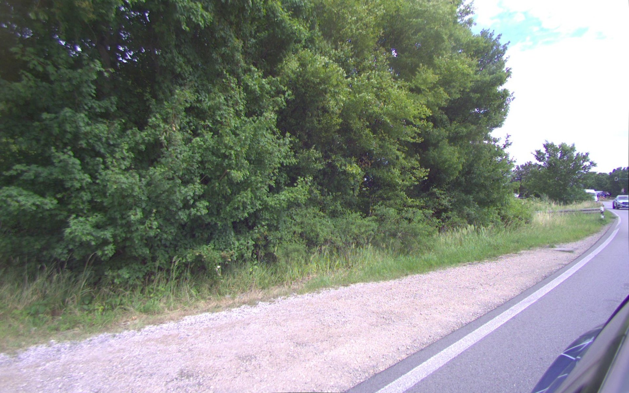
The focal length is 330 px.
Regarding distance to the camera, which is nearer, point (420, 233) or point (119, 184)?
point (119, 184)

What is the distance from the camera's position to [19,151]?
5402 millimetres

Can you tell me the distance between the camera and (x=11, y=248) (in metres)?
5.32

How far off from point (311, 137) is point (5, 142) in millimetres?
6484

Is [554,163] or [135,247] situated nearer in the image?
[135,247]

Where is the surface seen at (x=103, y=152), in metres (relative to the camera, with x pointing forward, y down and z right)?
(5.05, -0.60, -3.21)

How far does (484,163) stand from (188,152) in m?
11.5

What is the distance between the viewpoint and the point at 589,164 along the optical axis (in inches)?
1371

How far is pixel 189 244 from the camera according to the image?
20.9ft

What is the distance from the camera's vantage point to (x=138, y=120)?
21.3ft

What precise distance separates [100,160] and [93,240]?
121 cm

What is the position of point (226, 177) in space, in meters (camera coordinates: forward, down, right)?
(5.81, -0.26, -1.49)

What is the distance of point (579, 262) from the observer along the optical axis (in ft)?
23.7

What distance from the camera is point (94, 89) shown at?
4.35 metres

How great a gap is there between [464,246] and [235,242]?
767 cm

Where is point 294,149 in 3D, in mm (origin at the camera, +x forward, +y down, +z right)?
(8042, -1030, -403)

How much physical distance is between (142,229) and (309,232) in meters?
4.64

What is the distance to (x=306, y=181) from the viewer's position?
31.7 feet

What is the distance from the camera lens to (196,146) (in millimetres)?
5515

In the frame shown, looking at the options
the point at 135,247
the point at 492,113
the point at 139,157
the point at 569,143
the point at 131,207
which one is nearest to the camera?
the point at 131,207

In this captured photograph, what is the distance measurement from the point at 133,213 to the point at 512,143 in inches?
573

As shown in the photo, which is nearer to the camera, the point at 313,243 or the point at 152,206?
the point at 152,206

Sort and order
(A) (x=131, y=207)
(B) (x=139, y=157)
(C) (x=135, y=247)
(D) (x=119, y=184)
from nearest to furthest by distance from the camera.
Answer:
1. (D) (x=119, y=184)
2. (A) (x=131, y=207)
3. (C) (x=135, y=247)
4. (B) (x=139, y=157)
